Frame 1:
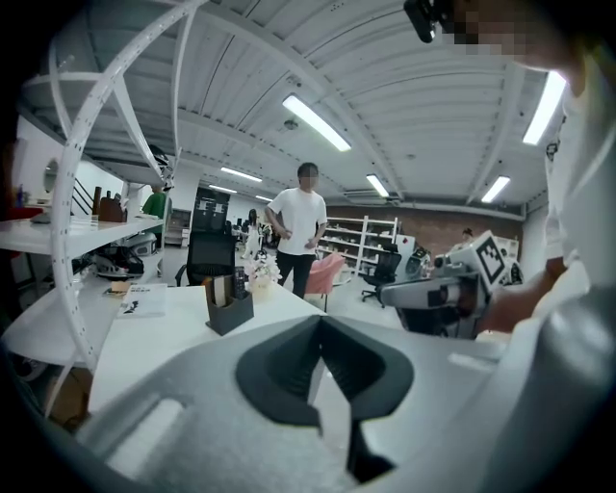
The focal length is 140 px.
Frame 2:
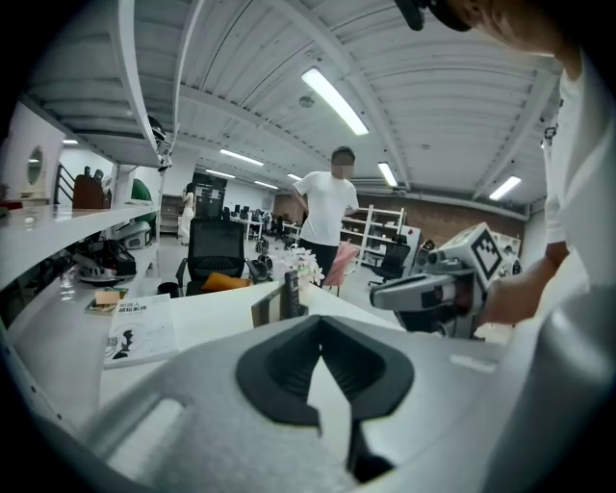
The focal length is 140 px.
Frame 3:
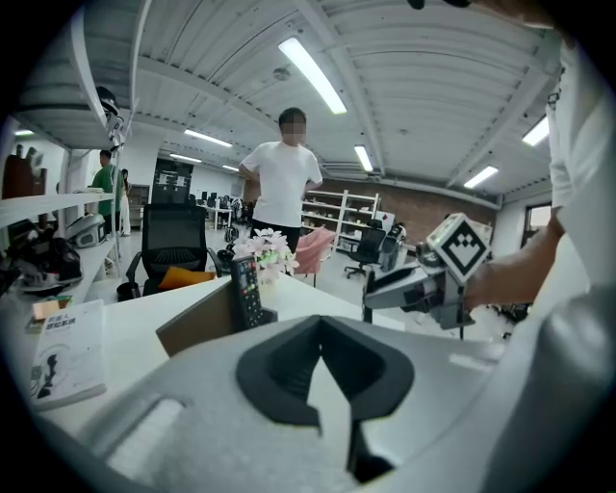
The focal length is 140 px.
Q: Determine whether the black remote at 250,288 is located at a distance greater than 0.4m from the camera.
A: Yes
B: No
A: B
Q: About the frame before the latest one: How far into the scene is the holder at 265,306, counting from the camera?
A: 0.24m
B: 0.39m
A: A
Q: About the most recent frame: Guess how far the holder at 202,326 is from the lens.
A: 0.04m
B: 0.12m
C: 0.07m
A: B
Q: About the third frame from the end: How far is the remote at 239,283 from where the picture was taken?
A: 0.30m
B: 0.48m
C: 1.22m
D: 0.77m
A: B
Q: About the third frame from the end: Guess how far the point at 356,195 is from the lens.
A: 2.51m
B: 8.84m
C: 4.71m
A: C
